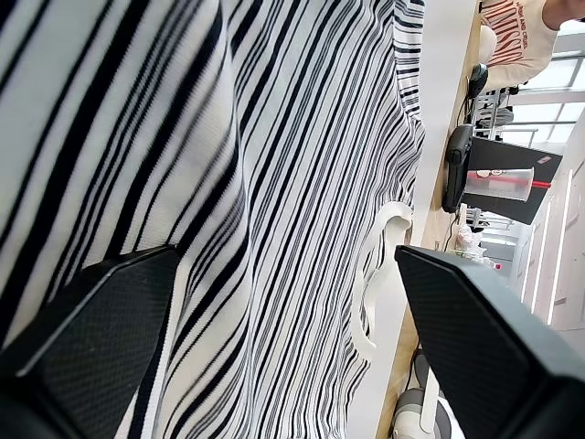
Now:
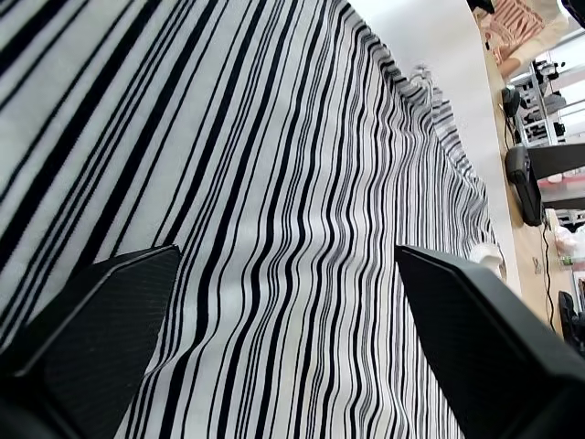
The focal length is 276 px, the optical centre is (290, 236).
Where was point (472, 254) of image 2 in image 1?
[382, 209]
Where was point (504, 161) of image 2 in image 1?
[448, 137]
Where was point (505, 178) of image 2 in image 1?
[442, 157]
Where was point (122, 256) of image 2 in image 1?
on the gripper
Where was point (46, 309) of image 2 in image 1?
on the gripper
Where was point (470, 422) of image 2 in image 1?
on the gripper
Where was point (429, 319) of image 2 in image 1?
on the gripper
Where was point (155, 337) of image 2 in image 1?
on the gripper
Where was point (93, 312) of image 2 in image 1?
on the gripper
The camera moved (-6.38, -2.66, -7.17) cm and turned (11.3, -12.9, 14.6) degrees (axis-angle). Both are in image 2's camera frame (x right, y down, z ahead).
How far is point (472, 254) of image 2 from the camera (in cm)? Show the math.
Match in image 1: (382, 209)
Lens distortion: small
With the camera's turn undone = (382, 209) rotated by (-11.3, 12.9, -14.6) degrees = (452, 230)
Shift in y = 230 - 254 = -24 px
Pixels from centre = 230 - 236 = -6 px
Depth = (focal length * move down - pixels from centre * move ahead) / shift = (276 * (-2.66) - (-6) * (-7.17)) / (-24) = (-734.16 - 43.02) / (-24) = -777.18 / (-24) = 32.4 cm
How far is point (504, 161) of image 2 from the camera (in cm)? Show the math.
Match in image 1: (448, 137)
Lens distortion: small
With the camera's turn undone = (448, 137) rotated by (-11.3, 12.9, -14.6) degrees = (500, 137)
Shift in y = 137 - 161 = -24 px
Pixels from centre = 137 - 236 = -99 px
Depth = (focal length * move down - pixels from centre * move ahead) / shift = (276 * (-2.66) - (-99) * (-7.17)) / (-24) = (-734.16 - 709.83) / (-24) = -1443.99 / (-24) = 60.2 cm
